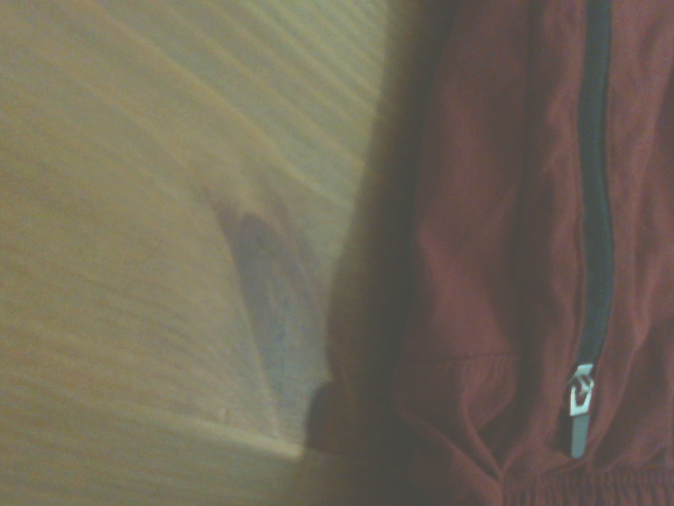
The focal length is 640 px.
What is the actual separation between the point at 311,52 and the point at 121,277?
5.6 centimetres

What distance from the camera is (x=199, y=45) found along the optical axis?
0.11 m

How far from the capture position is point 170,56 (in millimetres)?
107

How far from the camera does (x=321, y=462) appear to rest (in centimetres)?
13.5

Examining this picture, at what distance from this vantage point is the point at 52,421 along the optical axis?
10.1 cm

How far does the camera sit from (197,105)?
11.1 cm

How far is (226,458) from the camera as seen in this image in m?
0.12

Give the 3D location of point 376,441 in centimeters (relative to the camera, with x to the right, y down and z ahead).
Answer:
(1.0, 4.1, 14.5)

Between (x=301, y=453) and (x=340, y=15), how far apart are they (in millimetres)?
89

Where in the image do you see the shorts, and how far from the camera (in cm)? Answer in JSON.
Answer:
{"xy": [474, 264], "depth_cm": 13.5}

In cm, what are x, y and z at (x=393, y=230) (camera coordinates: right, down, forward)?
(1.3, -0.7, 14.4)

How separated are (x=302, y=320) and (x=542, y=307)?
0.166ft

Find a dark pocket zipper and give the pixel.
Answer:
(596, 210)

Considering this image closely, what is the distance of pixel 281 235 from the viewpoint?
0.12 m

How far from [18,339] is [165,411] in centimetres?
2.8

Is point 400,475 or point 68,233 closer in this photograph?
point 68,233

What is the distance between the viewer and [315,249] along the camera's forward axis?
5.11 inches
